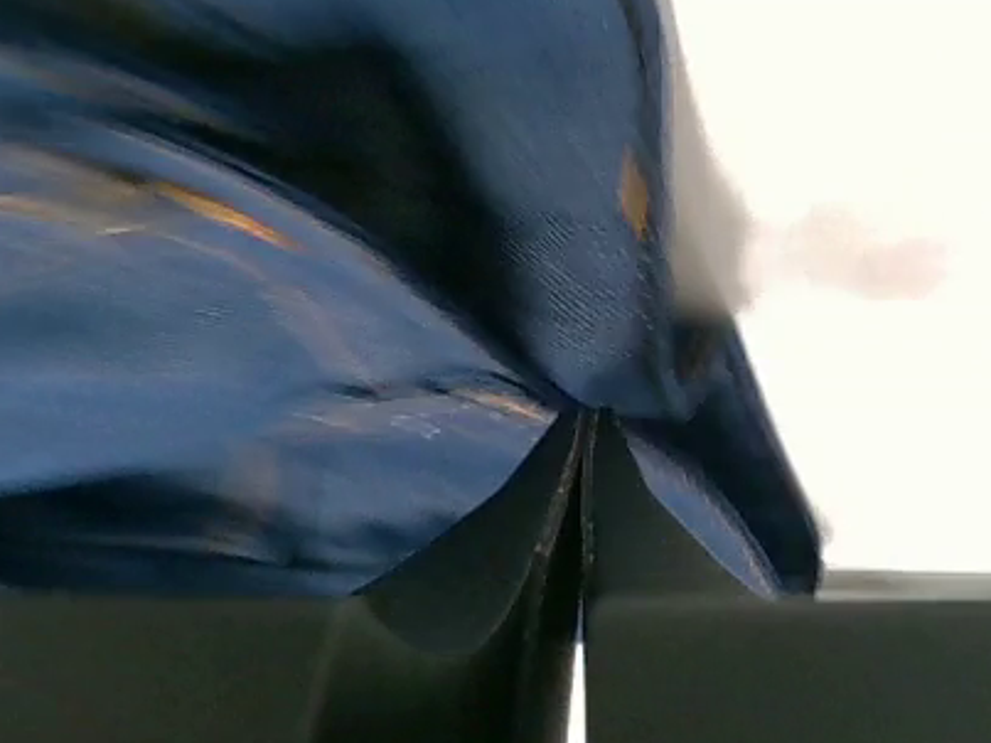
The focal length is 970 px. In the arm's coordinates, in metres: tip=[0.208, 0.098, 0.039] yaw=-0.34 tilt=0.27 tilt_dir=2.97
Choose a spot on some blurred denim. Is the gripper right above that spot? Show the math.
Blurred denim: pixel (212, 276)
Going straight down, the gripper lands at: (627, 306)
Offset right in the picture ≈ -0.079 m
Offset up in the picture ≈ -0.010 m (as if seen from straight overhead; perspective puts the point's pixel above the landing spot)
Picture right, in the arm's axes = (cos(yaw), sin(yaw)) = (cos(-0.34), sin(-0.34)) = (0.943, -0.333)
Picture up, in the arm's axes = (-sin(yaw), cos(yaw)) = (0.333, 0.943)
Move = offset right · picture right + offset up · picture up = -0.079 · (0.943, -0.333) + (-0.010) · (0.333, 0.943) = (-0.078, 0.017) m
Target = tip + move = (0.208, 0.098) + (-0.078, 0.017) = (0.130, 0.115) m
Distance to move = √((-0.078)² + 0.017²) = 0.080 m
Lined up (within 0.02 m)? 0.080 ≥ 0.02, so no
